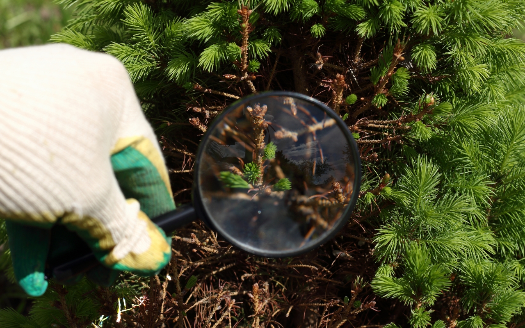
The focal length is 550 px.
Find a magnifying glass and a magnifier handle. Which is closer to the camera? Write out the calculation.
Magnifying glass: pixel (266, 178), depth ≈ 29.9 cm
Magnifier handle: pixel (91, 258), depth ≈ 26.8 cm
Comparison: 26.8 < 29.9
Closer: magnifier handle
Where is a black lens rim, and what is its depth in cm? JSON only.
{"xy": [278, 253], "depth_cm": 29.5}
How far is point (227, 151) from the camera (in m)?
0.30
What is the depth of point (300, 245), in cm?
30.0
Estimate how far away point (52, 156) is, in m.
0.23
